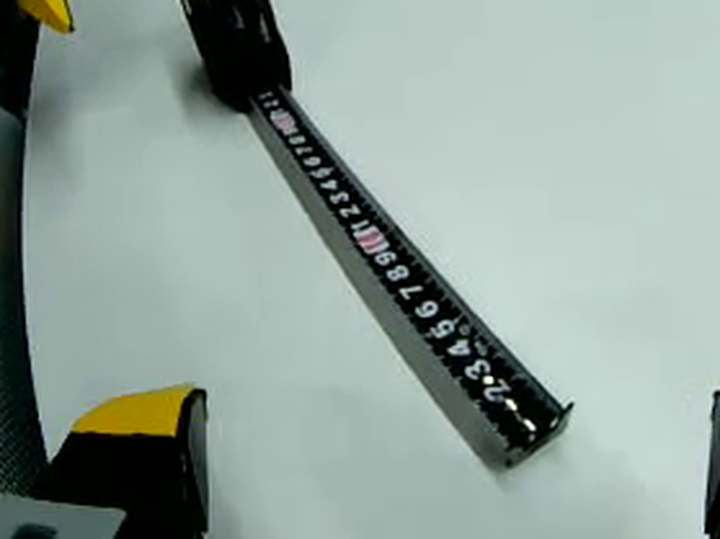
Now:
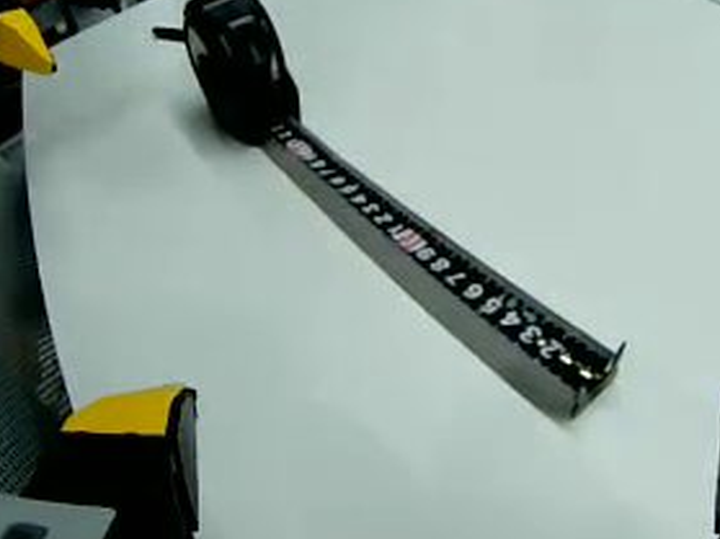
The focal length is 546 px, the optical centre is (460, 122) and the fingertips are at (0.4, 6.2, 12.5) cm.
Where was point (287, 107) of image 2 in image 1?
[277, 72]
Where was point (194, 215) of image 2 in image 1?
[173, 186]
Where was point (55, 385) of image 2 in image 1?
[25, 361]
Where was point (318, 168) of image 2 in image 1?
[295, 145]
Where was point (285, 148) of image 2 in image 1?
[268, 119]
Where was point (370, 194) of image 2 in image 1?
[342, 180]
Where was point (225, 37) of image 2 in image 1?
[211, 0]
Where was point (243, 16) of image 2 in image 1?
out of view
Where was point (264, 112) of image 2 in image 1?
[249, 79]
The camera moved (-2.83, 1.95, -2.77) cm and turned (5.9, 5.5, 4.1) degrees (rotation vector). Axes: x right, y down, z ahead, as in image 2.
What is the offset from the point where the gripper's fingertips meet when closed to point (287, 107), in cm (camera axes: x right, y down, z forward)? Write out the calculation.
Match in image 1: (277, 72)
Lens distortion: small
With the camera's turn undone = (277, 72) rotated by (-5.9, -5.5, -4.1) degrees = (216, 143)
Shift in x = 216 - 287 = -71 px
Pixels from centre = 216 - 460 = -244 px
Depth = (focal length × move right - pixels from centre × move ahead) / shift = (546 × (-2.83) - (-244) × (-2.77)) / (-71) = (-1545.18 - 675.88) / (-71) = -2221.06 / (-71) = 31.3 cm
Right of the camera ≈ -10.3 cm
Down from the camera ≈ -1.0 cm
Offset = (right, down, depth) - fingertips = (-10.3, -1.0, 31.3) - (0.4, 6.2, 12.5) = (-10.7, -7.2, 18.8) cm
Between the fingers? no
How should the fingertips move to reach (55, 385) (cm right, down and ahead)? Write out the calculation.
Match in image 1: (25, 361)
Lens distortion: too large to triangulate
Estimated depth ≈ 20.0 cm
Right of the camera ≈ -20.9 cm
Down from the camera ≈ 13.6 cm
Offset = (right, down, depth) - fingertips = (-20.9, 13.6, 20.0) - (0.4, 6.2, 12.5) = (-21.3, 7.4, 7.5) cm
Between the fingers? no
